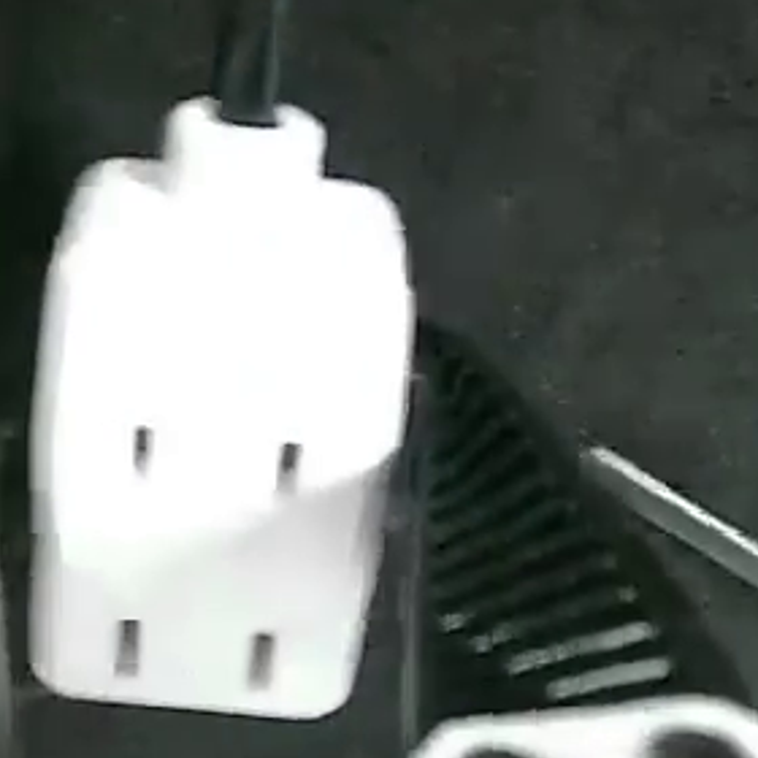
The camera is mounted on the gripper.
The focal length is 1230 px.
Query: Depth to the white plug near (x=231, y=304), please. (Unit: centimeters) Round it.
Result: 11 cm
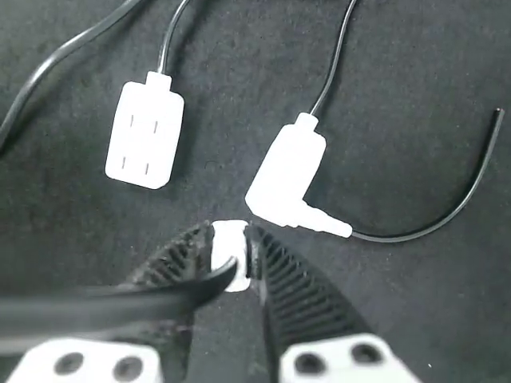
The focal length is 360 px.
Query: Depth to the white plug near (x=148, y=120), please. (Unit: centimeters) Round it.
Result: 17 cm
